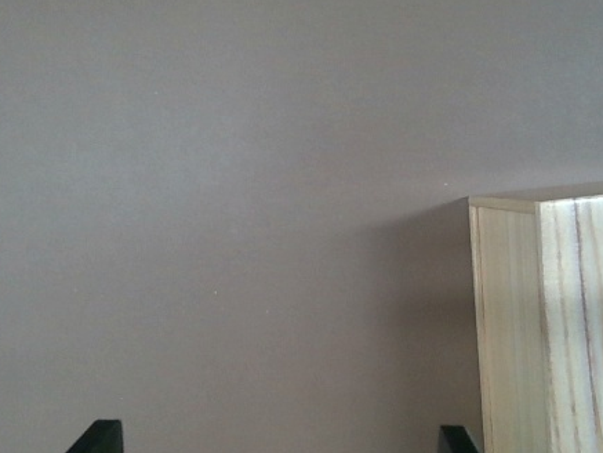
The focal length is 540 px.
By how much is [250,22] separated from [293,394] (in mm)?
443

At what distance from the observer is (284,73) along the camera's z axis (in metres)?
0.627

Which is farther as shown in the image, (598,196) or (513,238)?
(513,238)

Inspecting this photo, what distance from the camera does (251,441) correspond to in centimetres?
65.8

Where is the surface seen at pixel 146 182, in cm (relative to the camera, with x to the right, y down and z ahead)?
(-18.3, -5.1, 64.3)

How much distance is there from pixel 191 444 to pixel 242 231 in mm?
277

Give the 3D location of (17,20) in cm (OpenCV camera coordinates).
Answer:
(-33.0, -23.9, 63.8)

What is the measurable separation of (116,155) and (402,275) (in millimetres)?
368

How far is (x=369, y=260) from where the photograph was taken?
63.6 cm

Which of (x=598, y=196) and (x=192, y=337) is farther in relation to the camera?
(x=192, y=337)

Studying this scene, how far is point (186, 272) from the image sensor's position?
64.8 cm

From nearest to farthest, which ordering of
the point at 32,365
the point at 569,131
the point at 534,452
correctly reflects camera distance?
the point at 534,452 < the point at 569,131 < the point at 32,365

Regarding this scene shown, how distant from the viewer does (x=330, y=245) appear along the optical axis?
0.637 m

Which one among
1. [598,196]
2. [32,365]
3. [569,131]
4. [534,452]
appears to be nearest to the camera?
[598,196]

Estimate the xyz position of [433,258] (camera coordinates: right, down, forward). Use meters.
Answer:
(0.158, 0.039, 0.632)

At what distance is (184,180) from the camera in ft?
2.102

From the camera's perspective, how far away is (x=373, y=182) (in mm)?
630

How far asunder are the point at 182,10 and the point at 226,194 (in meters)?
0.215

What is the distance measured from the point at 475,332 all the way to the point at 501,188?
174 mm

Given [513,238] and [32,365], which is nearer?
[513,238]

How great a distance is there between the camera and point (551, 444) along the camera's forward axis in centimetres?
42.8

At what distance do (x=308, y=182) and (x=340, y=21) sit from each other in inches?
7.35

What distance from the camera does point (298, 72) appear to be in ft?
2.055
